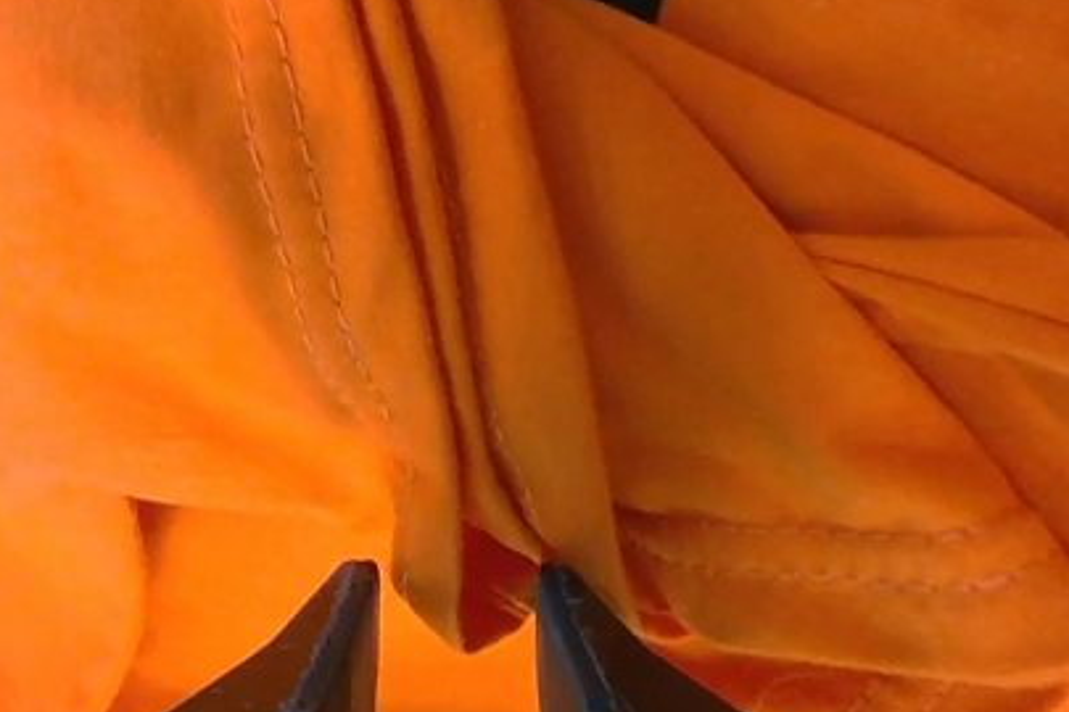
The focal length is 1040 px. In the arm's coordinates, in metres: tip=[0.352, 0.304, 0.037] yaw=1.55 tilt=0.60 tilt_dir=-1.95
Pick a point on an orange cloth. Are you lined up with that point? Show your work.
Orange cloth: pixel (188, 236)
Going straight down, the gripper lands at: (454, 591)
Offset right in the picture ≈ -0.028 m
Offset up in the picture ≈ 0.053 m
Picture right, in the arm's axes = (cos(yaw), sin(yaw)) = (cos(1.55), sin(1.55)) = (0.021, 1.000)
Picture up, in the arm's axes = (-sin(yaw), cos(yaw)) = (-1.000, 0.021)
Move = offset right × picture right + offset up × picture up = -0.028 × (0.021, 1.000) + 0.053 × (-1.000, 0.021) = (-0.054, -0.027) m
Target = tip + move = (0.352, 0.304) + (-0.054, -0.027) = (0.298, 0.277) m
Length of the move = √((-0.054)² + (-0.027)²) = 0.060 m
Lined up (within 0.02 m)? 0.060 ≥ 0.02, so no
